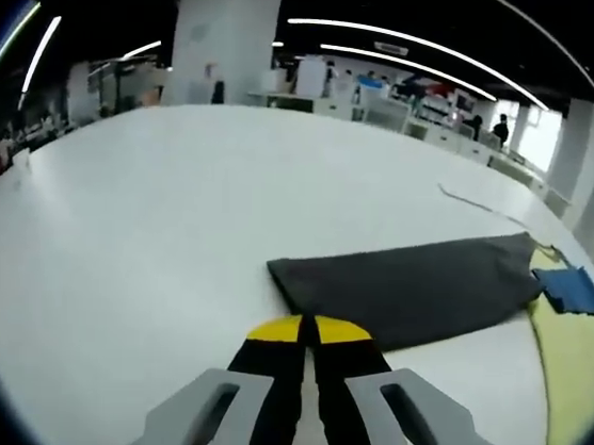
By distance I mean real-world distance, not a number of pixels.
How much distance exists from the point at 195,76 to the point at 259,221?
9.001 feet

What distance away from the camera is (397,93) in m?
4.940

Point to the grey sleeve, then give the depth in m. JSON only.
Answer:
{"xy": [404, 291], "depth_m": 0.171}

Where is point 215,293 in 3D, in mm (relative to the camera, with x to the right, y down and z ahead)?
(-62, 53, 158)

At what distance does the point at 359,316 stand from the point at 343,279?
0.121 ft

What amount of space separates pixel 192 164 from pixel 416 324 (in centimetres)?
38.6

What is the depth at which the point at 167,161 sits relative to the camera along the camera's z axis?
0.361 meters

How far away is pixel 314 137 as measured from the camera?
56.3 cm

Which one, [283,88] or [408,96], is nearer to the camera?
[283,88]

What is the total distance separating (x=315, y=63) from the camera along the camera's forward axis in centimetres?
187.7

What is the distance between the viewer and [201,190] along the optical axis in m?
0.283

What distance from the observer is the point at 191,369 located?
4.18 inches

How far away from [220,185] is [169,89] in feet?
4.582

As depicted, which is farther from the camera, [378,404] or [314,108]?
[314,108]

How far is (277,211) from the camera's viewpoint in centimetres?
26.0

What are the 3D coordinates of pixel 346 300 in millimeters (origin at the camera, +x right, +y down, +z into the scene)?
(36, 58, 158)

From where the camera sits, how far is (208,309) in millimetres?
146
